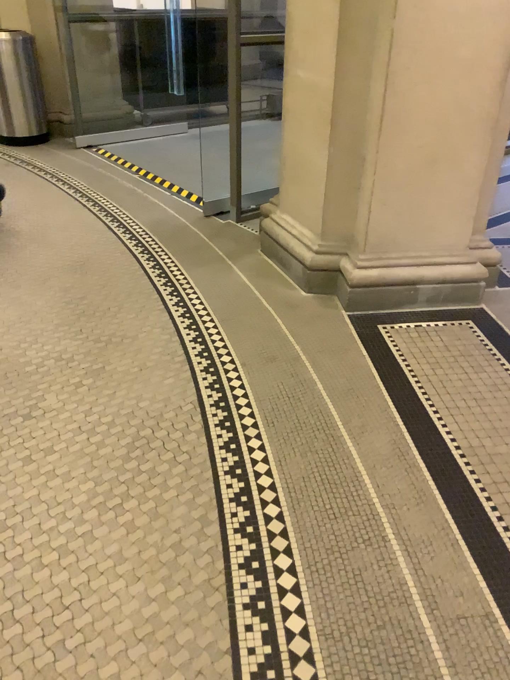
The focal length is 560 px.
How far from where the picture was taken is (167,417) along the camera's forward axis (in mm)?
2164

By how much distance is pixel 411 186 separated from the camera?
268cm

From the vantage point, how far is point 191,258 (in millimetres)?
3457

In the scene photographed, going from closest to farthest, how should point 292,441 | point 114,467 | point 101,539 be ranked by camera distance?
1. point 101,539
2. point 114,467
3. point 292,441

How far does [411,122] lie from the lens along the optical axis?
8.27 ft

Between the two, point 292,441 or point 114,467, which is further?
point 292,441

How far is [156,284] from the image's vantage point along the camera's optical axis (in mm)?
3150

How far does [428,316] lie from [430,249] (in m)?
0.34

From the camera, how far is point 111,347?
8.47ft

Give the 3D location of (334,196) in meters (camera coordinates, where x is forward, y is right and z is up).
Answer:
(2.90, 0.42, 0.70)

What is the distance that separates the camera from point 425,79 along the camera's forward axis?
244 centimetres

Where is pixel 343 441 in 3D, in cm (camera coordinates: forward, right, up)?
(206, 33, -40)

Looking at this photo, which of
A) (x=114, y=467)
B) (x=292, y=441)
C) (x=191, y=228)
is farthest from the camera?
(x=191, y=228)

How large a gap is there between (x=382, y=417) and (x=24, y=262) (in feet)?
7.62

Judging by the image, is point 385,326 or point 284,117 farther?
point 284,117

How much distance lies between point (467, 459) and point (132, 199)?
3.28 m

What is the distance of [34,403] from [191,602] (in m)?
1.09

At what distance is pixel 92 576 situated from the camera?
1.57 meters

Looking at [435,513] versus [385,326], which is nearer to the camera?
[435,513]

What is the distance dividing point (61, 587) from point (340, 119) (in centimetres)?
228

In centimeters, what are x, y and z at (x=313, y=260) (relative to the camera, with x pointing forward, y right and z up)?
(307, 32, 39)

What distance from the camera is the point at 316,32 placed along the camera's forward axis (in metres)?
2.67

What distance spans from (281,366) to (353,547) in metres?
0.95
